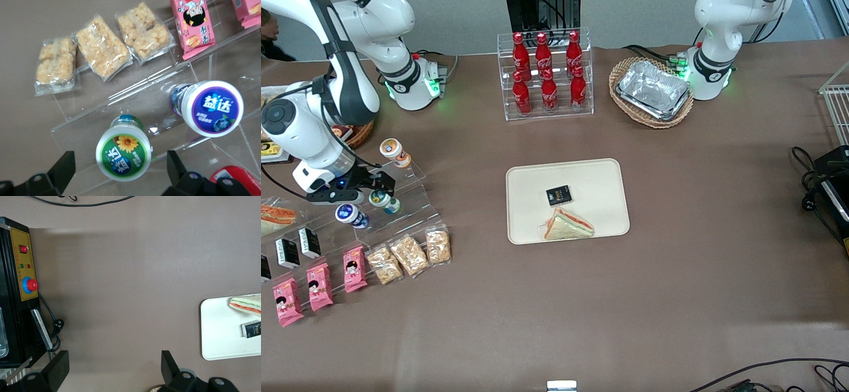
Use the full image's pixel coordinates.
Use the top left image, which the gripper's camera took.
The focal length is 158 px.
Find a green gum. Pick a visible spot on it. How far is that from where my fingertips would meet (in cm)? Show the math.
Where the fingertips would meet: at (122, 152), depth ≈ 15.5 cm
Green gum: at (123, 153), depth ≈ 15.0 cm
Forward = object depth - fingertip depth = 15.0 - 15.5 = -0.5 cm
Right of the fingertips ≈ 0.2 cm
Down from the fingertips ≈ -0.1 cm
Straight-line distance = √(forward² + right² + down²) = √((-0.5)² + 0.2² + (-0.1)²) = 0.5 cm
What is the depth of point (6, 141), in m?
0.328
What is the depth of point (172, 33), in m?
0.306
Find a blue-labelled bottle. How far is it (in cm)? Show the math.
Location: (212, 108)
Edge pixels: (211, 81), (211, 136)
Size in the image = 136 - 81 = 55 px
Physical size ≈ 5.3 cm
Depth = focal length · physical size / size in the image = 158 · 5.3 / 55 = 15.2 cm
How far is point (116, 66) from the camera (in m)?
0.261
